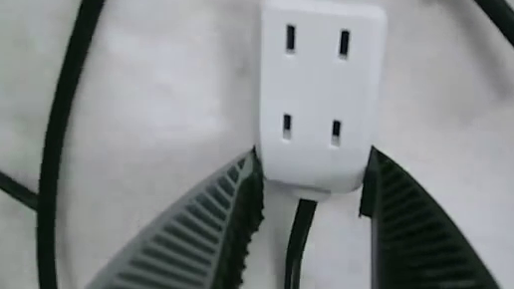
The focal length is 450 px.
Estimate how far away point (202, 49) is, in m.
0.124
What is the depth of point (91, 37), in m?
0.121
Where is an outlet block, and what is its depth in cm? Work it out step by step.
Position in the image: (322, 84)
Opposite edges: (258, 89), (377, 101)
Apparent span = √((377 - 258)² + (101 - 89)²) = 120 px
Real span ≈ 2.7 cm
Depth = focal length × real span / apparent span = 450 × 2.7 / 120 = 10.1 cm
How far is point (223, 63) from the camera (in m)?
0.125
